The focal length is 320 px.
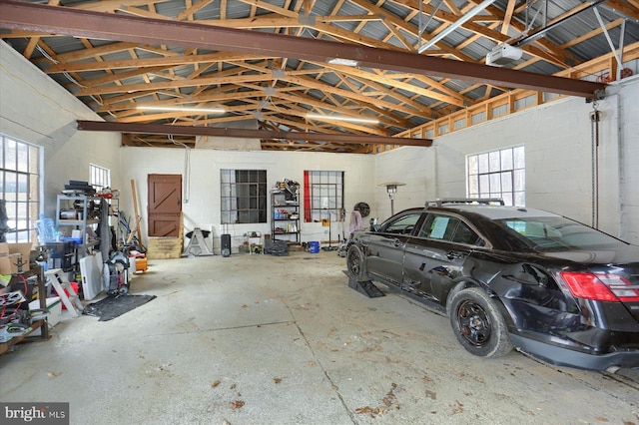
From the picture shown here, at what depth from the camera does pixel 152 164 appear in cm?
902

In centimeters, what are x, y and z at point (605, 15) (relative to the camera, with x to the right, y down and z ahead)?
(377, -260, 418)

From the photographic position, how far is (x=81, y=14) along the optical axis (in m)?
2.98

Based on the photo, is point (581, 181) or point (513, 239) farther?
point (581, 181)

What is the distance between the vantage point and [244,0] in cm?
449

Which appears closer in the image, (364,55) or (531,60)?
(364,55)

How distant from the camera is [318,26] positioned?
201 inches

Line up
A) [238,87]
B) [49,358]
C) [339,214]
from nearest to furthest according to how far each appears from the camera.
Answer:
[49,358]
[238,87]
[339,214]

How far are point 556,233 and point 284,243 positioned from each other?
702 cm

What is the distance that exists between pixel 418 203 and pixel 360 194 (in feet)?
8.17

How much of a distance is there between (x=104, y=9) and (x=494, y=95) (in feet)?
22.9

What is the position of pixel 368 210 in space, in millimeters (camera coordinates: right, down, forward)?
(1632, -82, 10477)

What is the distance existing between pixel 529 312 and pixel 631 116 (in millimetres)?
4123

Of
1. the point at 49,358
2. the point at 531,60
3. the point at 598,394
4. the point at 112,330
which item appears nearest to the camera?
the point at 598,394

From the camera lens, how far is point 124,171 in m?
8.87

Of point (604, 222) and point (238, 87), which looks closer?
point (604, 222)

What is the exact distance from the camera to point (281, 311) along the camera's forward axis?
12.9ft

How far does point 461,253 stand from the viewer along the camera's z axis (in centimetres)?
288

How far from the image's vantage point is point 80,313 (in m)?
3.87

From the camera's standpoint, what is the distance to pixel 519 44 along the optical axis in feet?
12.8

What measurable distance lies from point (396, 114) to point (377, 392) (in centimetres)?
815

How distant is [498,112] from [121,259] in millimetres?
7550

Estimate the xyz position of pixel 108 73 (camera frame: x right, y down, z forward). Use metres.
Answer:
(-4.06, -2.68, 6.09)
